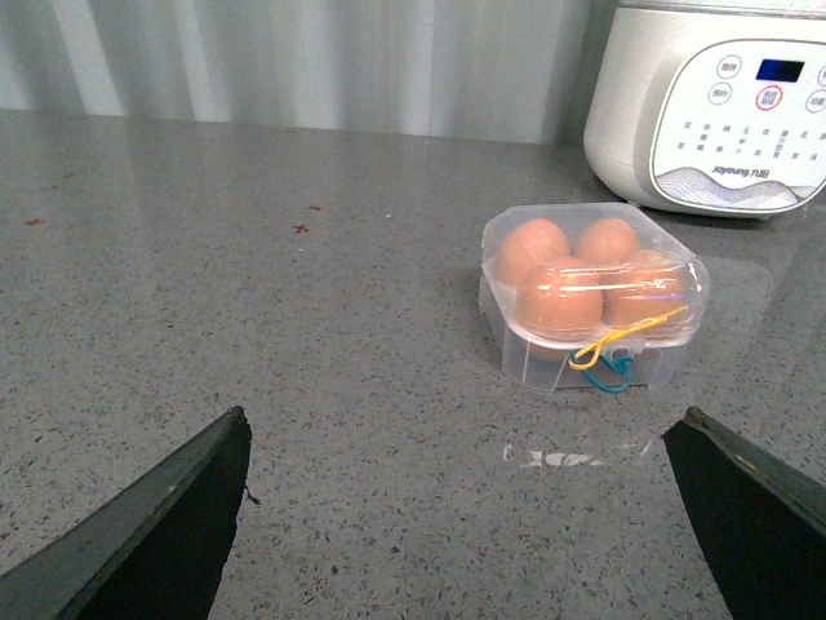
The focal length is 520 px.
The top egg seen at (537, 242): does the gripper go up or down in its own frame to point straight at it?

down

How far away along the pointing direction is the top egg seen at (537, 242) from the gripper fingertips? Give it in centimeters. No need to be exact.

19 centimeters

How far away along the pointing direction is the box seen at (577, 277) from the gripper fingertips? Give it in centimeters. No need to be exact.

15 centimeters

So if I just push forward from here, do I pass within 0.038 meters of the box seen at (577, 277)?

no

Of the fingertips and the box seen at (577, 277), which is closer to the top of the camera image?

the box seen at (577, 277)

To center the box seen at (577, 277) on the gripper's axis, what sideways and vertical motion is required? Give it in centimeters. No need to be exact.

7 centimeters right, 4 centimeters down

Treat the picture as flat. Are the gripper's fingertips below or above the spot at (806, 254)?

below

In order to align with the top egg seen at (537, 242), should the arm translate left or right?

right

